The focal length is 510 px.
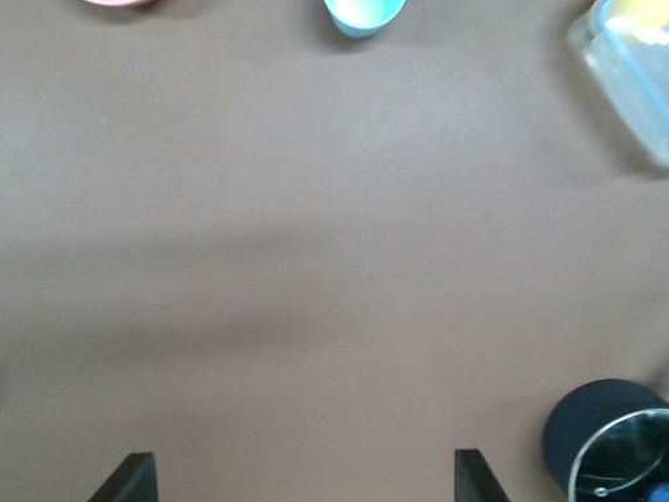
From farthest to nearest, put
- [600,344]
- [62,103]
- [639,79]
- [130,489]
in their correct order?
[600,344] → [62,103] → [639,79] → [130,489]

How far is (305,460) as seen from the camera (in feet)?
1.975

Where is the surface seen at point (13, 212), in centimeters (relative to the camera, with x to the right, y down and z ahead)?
(-34.7, -4.1, 55.0)

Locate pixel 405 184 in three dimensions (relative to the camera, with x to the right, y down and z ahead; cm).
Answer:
(7.6, -7.0, 54.6)

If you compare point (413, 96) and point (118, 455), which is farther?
point (118, 455)

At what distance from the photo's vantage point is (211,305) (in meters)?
0.568

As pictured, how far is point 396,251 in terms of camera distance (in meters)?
0.558

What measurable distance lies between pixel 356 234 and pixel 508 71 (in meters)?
0.231

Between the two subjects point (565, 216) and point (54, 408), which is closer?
point (565, 216)

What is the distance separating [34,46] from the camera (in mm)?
521

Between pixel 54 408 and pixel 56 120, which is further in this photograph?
pixel 54 408

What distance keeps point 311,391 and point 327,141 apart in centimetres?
28.4

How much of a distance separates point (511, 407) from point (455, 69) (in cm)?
38.8

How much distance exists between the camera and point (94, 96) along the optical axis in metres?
0.529

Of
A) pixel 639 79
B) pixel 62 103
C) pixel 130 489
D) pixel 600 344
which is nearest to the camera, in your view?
pixel 130 489

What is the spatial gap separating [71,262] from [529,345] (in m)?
0.526

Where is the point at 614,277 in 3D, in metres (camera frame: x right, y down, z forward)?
(0.317, 0.030, 0.563)

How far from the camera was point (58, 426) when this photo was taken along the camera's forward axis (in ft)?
1.945

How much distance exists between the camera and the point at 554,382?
1.919 ft

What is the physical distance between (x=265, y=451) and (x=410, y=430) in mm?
176

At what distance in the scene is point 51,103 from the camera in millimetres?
530

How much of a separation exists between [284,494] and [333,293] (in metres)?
0.264

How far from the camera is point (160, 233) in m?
0.554
